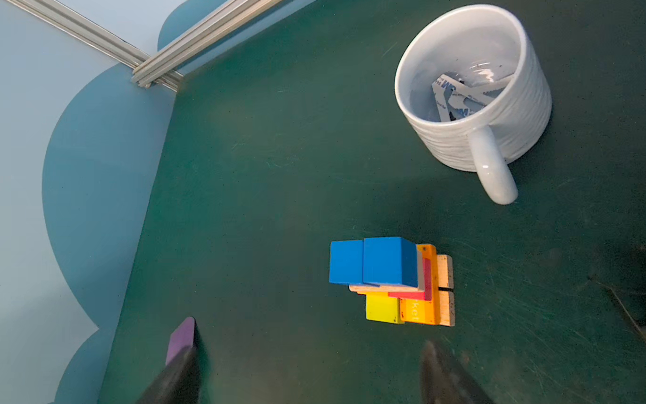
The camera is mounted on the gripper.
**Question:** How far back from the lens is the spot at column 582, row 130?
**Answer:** 0.252 m

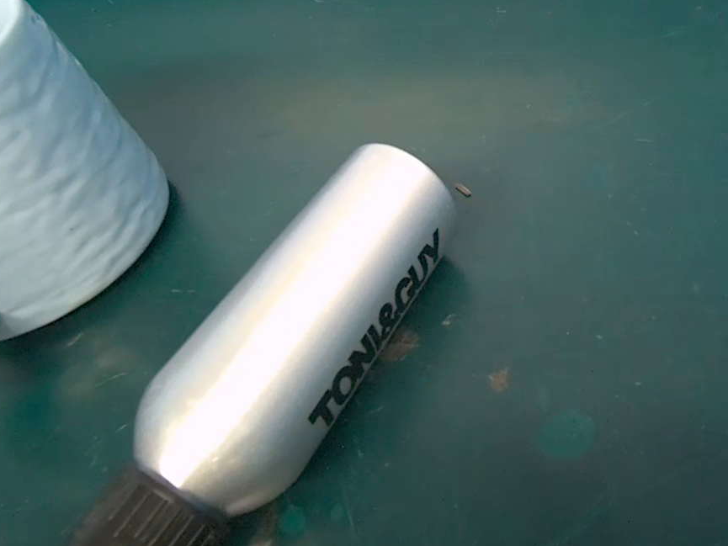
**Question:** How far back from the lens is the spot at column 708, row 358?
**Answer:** 0.170 m

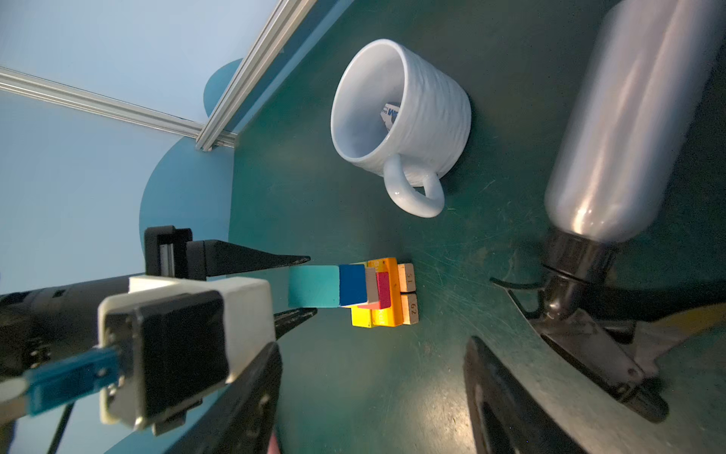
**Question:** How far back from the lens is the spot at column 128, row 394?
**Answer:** 0.073 m

